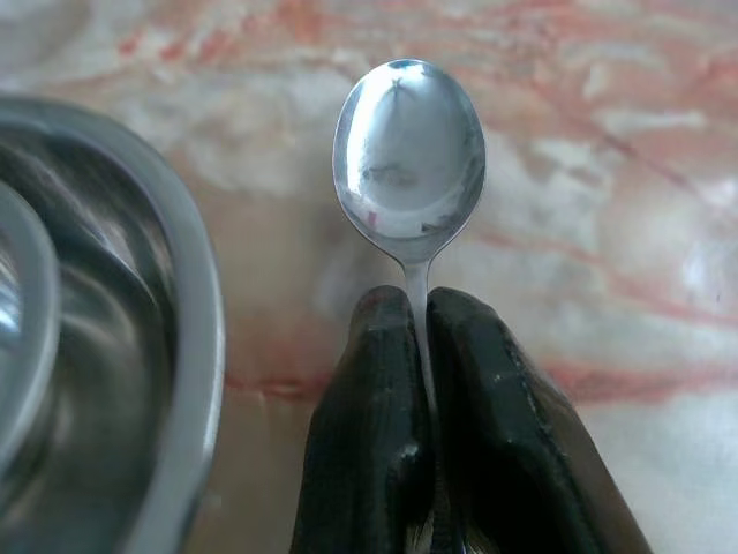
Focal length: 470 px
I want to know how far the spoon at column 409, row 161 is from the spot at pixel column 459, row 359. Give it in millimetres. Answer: 70
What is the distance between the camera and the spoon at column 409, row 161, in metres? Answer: 0.125
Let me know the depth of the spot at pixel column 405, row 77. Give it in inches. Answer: 5.0
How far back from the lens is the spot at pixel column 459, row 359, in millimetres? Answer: 69
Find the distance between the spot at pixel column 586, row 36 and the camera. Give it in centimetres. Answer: 19.4
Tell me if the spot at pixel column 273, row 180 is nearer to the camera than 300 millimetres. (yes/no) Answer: yes
